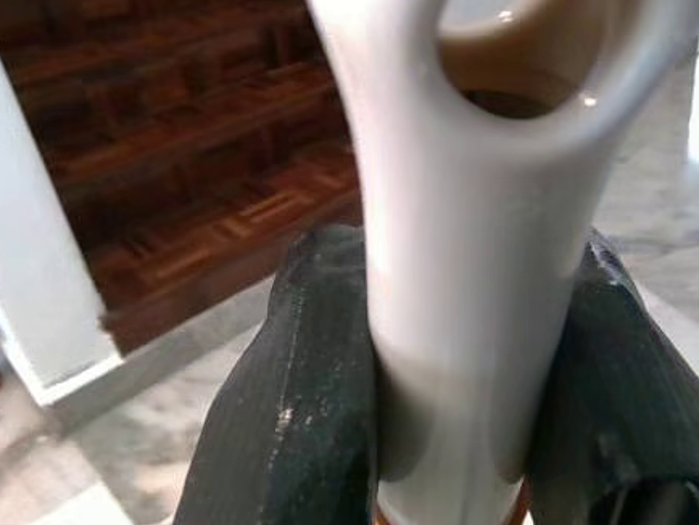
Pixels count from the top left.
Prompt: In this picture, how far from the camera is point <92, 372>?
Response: 46.8 inches

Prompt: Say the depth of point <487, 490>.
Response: 3.1 inches

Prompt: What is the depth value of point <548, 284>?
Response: 2.4 inches

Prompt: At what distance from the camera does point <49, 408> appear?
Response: 45.6 inches

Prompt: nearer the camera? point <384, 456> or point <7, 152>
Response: point <384, 456>

